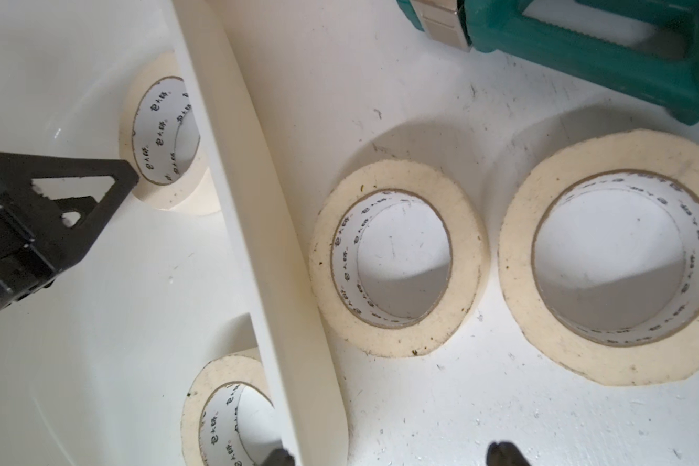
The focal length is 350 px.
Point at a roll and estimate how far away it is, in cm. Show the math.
Pixel: (389, 182)
Endpoints: (336, 333), (456, 184)
Span in pixels = sqrt((456 - 336)**2 + (333 - 184)**2) = 191 px
True span ~ 11.3 cm
Depth = focal length * true span / span in pixels = 350 * 11.3 / 191 = 20.7 cm
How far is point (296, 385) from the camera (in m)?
0.191
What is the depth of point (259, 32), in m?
0.295
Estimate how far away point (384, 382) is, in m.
0.255
